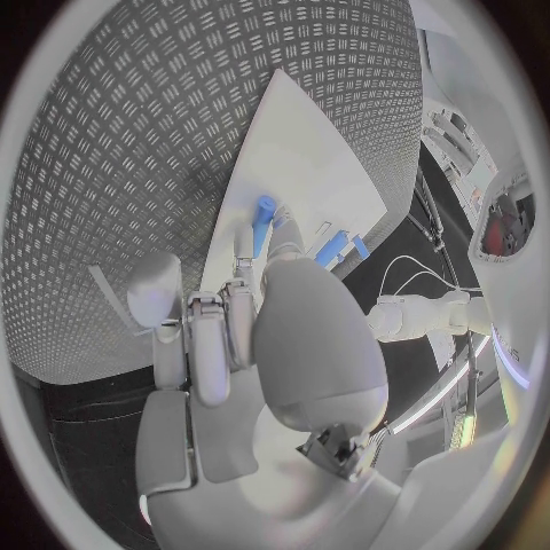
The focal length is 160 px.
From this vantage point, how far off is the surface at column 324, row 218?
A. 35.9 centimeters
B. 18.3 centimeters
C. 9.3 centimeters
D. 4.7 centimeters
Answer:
B. 18.3 centimeters
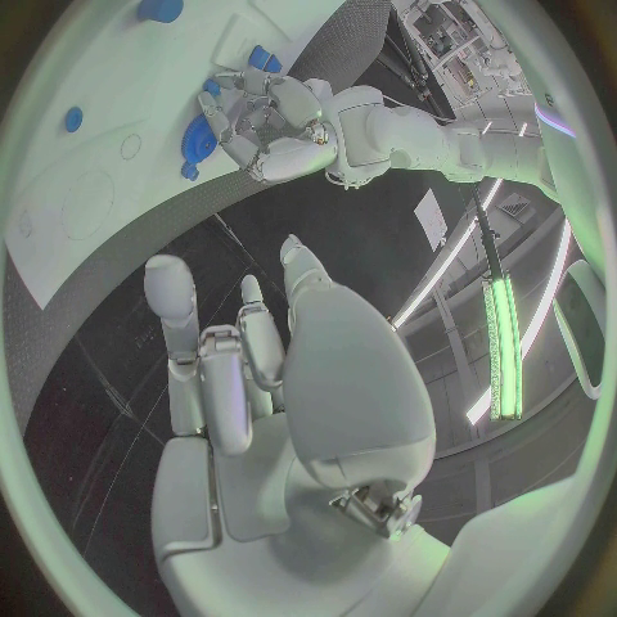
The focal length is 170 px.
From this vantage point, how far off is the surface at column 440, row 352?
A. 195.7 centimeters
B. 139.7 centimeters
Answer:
A. 195.7 centimeters
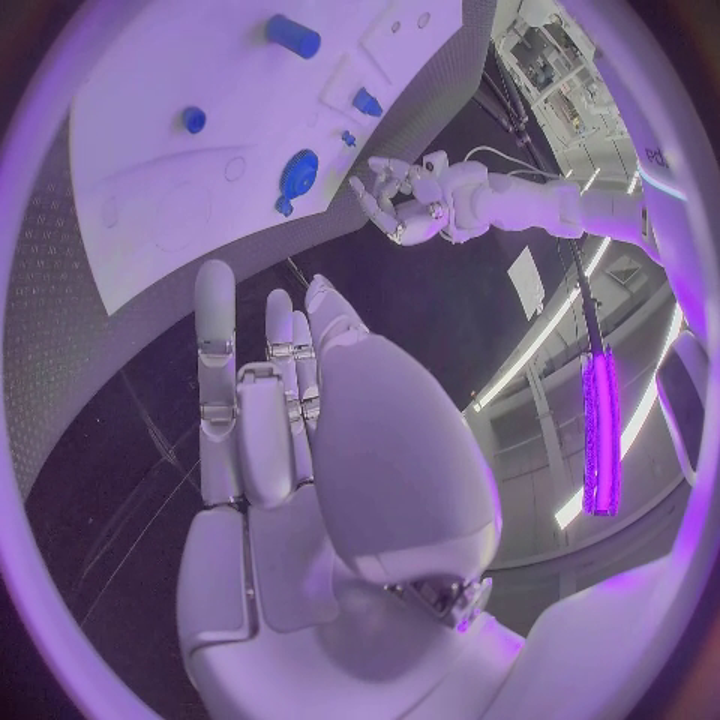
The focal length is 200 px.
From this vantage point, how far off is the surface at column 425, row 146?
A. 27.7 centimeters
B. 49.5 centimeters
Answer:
B. 49.5 centimeters
